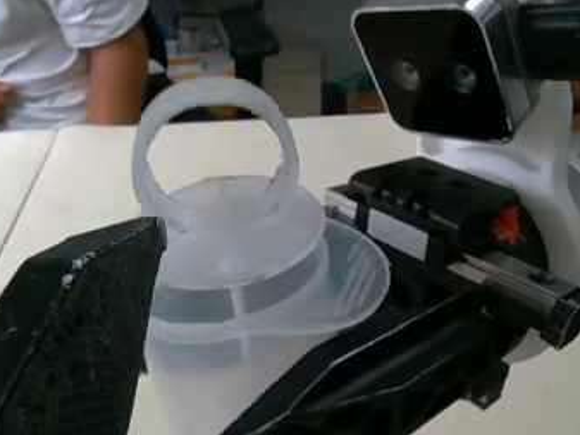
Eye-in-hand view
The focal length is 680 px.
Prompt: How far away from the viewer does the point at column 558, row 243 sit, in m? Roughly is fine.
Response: 0.18

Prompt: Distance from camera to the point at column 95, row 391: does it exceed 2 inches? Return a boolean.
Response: true

